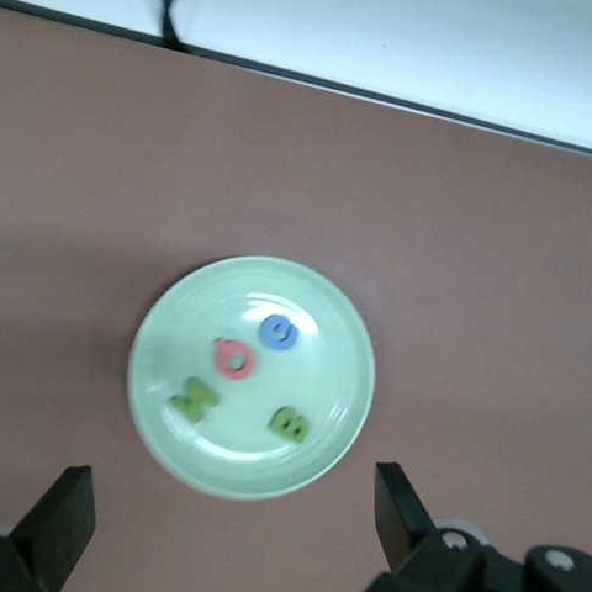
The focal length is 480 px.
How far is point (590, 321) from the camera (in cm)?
43.8
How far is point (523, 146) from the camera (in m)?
0.424
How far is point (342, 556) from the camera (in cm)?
42.4
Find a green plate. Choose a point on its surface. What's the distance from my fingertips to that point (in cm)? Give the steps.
Where the fingertips would meet: pixel (234, 471), depth ≈ 16.4 cm
Green plate: pixel (324, 358), depth ≈ 40.8 cm
Forward = object depth - fingertip depth = 40.8 - 16.4 = 24.4 cm
Right of the fingertips ≈ 6.1 cm
Down from the fingertips ≈ -0.8 cm
Total distance = √(forward² + right² + down²) = √(24.4² + 6.1² + (-0.8)²) = 25.2 cm
